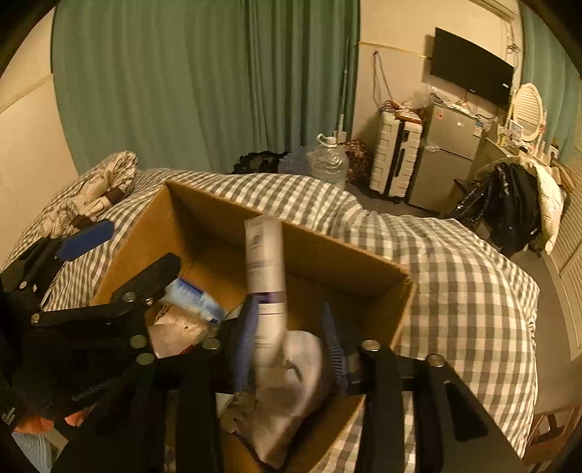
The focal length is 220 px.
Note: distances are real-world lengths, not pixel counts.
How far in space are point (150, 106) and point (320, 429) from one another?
1.332 meters

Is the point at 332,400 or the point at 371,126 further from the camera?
the point at 371,126

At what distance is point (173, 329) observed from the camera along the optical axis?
0.196m

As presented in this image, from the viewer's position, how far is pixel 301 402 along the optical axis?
12.7cm

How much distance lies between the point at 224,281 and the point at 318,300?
107 millimetres

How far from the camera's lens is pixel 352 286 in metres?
0.189

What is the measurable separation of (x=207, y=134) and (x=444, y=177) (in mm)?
1697

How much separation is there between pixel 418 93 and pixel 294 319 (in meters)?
1.828

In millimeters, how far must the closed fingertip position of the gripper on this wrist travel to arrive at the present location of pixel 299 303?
96

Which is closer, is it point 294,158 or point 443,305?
point 443,305

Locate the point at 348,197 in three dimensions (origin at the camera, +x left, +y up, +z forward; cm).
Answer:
(-9.9, 8.0, 36.8)

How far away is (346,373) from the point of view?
0.234ft

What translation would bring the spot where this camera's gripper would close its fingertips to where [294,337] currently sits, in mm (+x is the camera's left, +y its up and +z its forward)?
(-2, -33, 29)

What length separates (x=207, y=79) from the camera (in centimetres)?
113.6

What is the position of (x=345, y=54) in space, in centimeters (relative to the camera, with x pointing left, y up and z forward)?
(-44.0, 151.3, 127.1)

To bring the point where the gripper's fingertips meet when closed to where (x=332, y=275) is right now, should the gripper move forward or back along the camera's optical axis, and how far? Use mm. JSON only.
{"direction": "forward", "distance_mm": 59}

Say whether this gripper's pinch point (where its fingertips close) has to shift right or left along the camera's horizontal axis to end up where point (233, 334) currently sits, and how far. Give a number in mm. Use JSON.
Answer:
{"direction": "left", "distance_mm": 25}

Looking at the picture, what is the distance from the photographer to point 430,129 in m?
1.092

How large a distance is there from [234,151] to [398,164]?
4.309 feet

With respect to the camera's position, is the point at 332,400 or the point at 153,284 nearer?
the point at 153,284

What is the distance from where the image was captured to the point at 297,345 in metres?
0.152

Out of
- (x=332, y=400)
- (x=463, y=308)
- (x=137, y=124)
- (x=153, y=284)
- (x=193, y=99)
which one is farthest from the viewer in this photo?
(x=193, y=99)

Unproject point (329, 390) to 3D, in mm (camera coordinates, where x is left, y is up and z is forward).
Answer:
(-29, -108, 140)

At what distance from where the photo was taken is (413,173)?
4.533ft

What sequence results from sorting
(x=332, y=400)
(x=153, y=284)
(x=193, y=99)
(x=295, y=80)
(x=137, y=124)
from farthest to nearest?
(x=295, y=80)
(x=193, y=99)
(x=137, y=124)
(x=332, y=400)
(x=153, y=284)

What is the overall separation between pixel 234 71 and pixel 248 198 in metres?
1.721

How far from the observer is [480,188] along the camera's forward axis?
70.4 centimetres
